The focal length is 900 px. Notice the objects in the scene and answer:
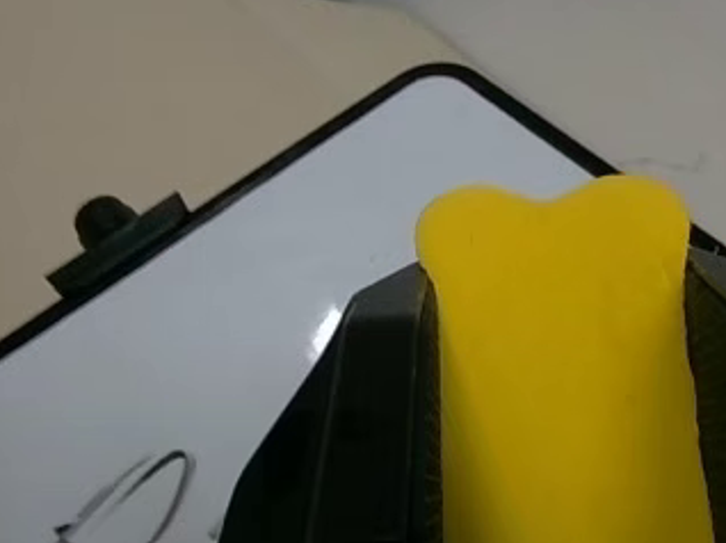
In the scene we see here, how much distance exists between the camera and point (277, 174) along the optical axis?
202mm

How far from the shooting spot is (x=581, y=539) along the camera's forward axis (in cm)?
8.5

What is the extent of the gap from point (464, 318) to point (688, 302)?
0.02m

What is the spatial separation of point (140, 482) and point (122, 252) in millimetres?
50

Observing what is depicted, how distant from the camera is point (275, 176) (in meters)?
0.20

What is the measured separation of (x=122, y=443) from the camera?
0.17 meters

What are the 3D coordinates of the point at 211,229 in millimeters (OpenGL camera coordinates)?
(-32, 9, -198)

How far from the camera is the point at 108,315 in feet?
0.62

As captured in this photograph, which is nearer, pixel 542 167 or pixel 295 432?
pixel 295 432

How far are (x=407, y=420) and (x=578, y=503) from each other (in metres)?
0.03

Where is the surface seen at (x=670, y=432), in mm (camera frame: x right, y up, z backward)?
(30, -16, -87)

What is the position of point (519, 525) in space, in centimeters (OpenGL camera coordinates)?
(1.5, -2.4, -8.6)

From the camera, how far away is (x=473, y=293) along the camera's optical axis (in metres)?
0.10

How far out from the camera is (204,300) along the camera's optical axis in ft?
0.62

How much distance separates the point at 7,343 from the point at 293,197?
6.4 centimetres

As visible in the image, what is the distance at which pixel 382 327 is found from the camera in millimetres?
82

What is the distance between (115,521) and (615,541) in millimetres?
107

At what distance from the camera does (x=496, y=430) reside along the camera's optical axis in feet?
0.30
